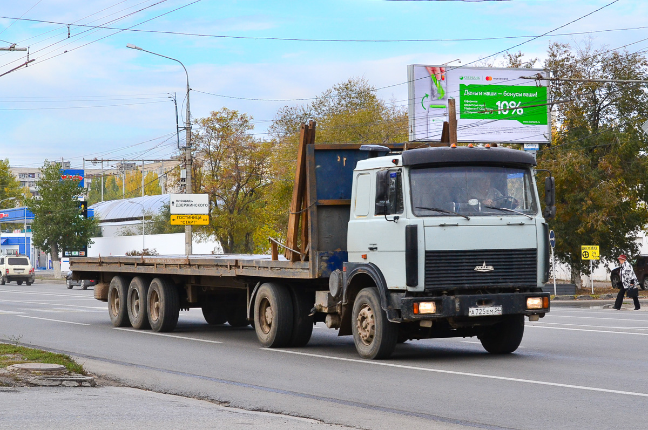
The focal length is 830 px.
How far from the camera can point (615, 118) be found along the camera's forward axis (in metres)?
37.7

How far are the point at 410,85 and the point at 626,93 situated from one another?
9628mm

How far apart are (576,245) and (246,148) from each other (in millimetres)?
21469

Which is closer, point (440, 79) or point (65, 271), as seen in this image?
point (440, 79)

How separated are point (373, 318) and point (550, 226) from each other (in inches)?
1027

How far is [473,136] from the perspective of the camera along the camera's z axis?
3825 cm

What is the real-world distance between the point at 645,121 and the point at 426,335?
1090 inches

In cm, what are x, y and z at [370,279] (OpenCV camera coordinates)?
(64, 88, 1127)

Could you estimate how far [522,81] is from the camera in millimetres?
38781

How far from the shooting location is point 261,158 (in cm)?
4975

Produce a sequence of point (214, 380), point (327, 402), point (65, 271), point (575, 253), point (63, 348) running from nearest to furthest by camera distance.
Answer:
point (327, 402), point (214, 380), point (63, 348), point (575, 253), point (65, 271)

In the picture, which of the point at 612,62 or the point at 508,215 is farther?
the point at 612,62

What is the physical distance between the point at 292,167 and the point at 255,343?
1411 inches

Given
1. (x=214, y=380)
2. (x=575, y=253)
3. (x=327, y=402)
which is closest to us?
(x=327, y=402)

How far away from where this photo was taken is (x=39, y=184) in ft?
201

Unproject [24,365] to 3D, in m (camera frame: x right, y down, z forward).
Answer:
(-3.56, 1.79, 9.83)

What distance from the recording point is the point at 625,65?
1457 inches

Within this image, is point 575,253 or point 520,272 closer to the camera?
point 520,272

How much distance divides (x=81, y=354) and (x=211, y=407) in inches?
212

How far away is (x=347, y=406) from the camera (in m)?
7.92

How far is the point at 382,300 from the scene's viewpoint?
419 inches

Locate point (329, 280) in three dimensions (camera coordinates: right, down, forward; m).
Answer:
(0.08, 0.92, 11.60)

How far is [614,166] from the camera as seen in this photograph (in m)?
34.8
